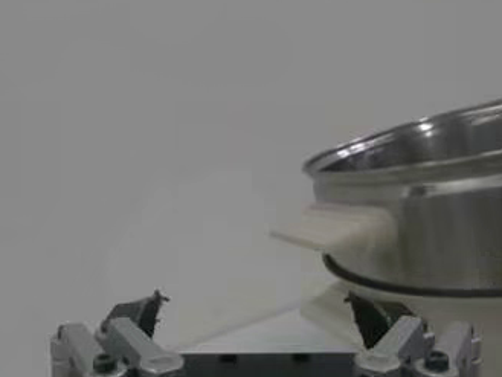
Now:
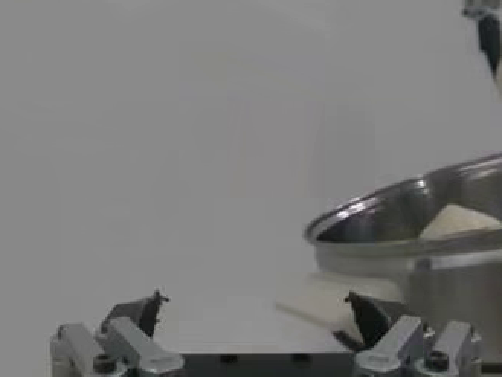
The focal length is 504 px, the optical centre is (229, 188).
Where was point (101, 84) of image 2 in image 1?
[104, 20]
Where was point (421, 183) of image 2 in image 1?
[424, 127]
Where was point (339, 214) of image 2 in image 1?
[339, 153]
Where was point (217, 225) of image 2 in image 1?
[218, 167]
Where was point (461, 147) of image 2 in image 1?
[467, 98]
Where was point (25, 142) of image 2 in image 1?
[27, 77]
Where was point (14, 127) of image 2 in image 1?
[16, 61]
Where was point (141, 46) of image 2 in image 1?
out of view
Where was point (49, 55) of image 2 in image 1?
out of view
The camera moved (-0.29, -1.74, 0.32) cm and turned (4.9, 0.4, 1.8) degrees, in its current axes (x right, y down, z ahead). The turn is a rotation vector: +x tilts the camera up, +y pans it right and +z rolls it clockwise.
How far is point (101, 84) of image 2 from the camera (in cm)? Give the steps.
In image 1: (104, 20)
Lens distortion: small
With the camera's turn undone = (104, 20) rotated by (-4.9, -0.4, -1.8) degrees = (99, 70)
Parallax in y = 70 - 84 = -14 px
Pixels from centre = 70 - 188 = -118 px
Depth = (focal length * move down - pixels from centre * move ahead) / parallax = (504 * (-1.74) - (-118) * 0.32) / (-14) = (-876.96 - (-37.76)) / (-14) = -839.2 / (-14) = 59.9 cm
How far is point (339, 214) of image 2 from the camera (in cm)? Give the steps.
In image 1: (339, 153)
Lens distortion: small
With the camera's turn undone = (339, 153) rotated by (-4.9, -0.4, -1.8) degrees = (335, 193)
Parallax in y = 193 - 214 = -21 px
Pixels from centre = 193 - 188 = 5 px
Depth = (focal length * move down - pixels from centre * move ahead) / parallax = (504 * (-1.74) - 5 * 0.32) / (-21) = (-876.96 - 1.6) / (-21) = -878.56 / (-21) = 41.8 cm
